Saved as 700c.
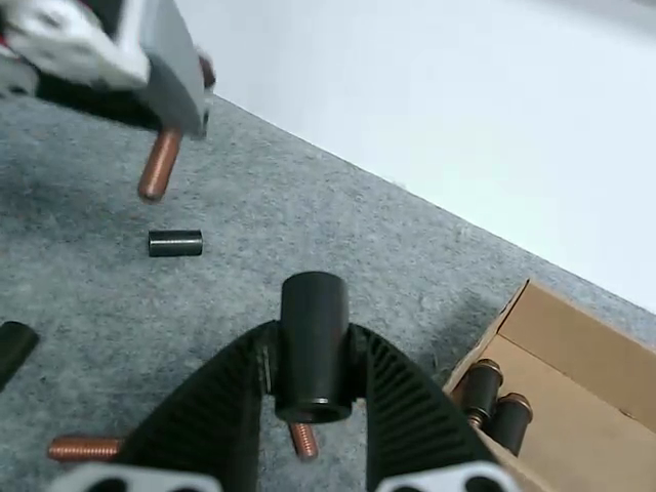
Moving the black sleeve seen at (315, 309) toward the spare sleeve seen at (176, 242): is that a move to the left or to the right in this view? left
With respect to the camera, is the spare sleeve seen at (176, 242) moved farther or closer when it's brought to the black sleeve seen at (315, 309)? closer
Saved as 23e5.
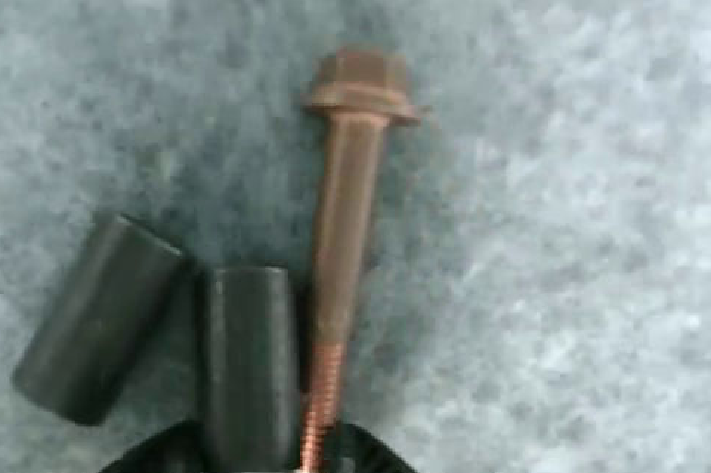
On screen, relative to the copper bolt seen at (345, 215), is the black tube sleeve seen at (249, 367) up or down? down
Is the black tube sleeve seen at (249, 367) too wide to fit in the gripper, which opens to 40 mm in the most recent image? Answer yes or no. no
